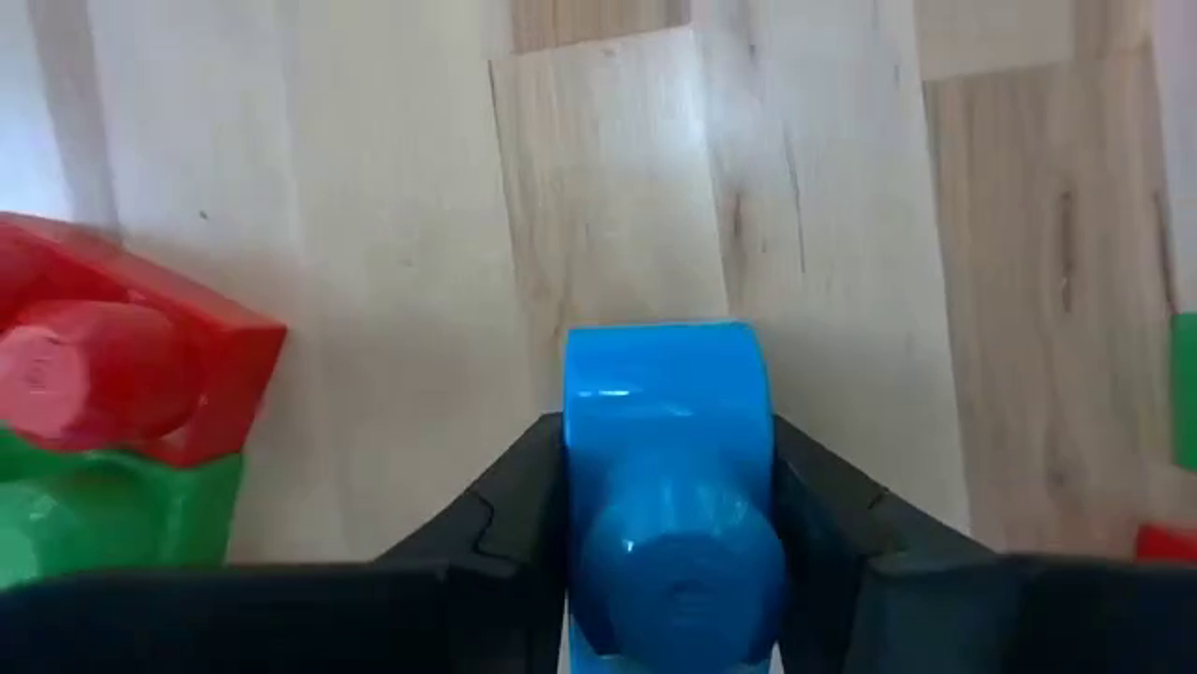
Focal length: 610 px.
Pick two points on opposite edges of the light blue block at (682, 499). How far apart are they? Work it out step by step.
Real size: about 2.9 cm
Endpoints: (570, 503), (772, 497)
Size in pixels = sqrt((772 - 570)^2 + (503 - 497)^2) = 202 px
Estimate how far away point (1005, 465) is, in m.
0.124
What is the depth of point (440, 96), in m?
0.131
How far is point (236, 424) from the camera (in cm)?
13.1
